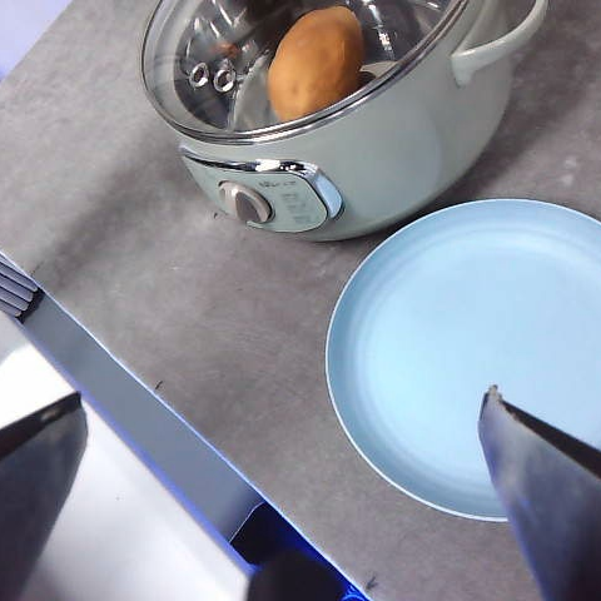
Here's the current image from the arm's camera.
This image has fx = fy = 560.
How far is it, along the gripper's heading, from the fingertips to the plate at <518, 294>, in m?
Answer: 0.221m
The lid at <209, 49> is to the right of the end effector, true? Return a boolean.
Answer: false
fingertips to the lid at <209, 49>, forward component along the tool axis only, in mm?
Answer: 370mm
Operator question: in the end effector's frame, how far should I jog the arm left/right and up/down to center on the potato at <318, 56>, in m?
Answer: right: 0.023m / up: 0.087m
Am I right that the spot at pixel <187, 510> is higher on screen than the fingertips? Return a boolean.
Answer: false
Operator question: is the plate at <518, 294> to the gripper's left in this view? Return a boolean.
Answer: false
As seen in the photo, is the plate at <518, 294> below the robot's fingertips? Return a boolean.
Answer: false
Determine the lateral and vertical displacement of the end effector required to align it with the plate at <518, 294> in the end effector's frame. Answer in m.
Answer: right: 0.149m / down: 0.055m
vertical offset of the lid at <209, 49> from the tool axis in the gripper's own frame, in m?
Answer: up: 0.094m
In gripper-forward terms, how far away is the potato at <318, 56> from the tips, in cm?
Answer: 30.4cm
